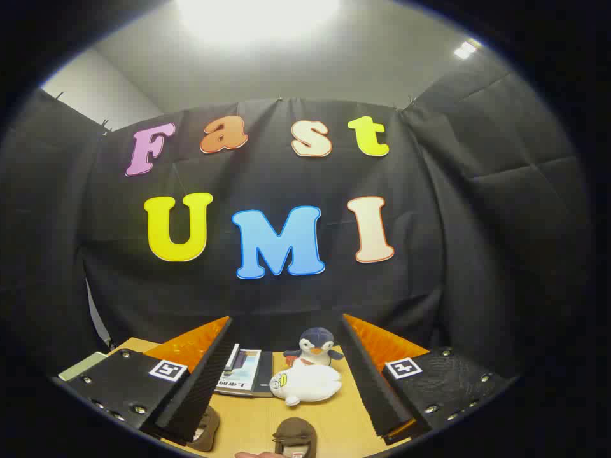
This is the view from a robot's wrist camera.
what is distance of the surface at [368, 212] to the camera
roughly 84.9cm
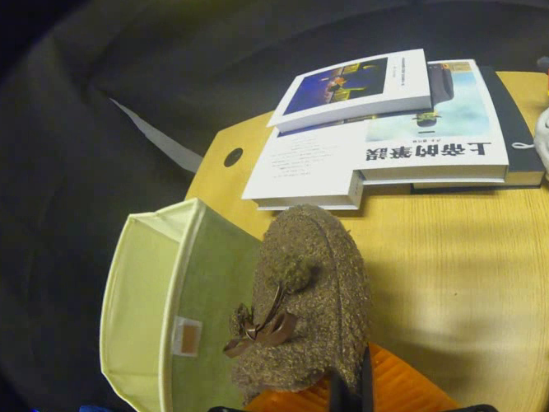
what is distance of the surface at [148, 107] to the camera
roughly 81.4cm
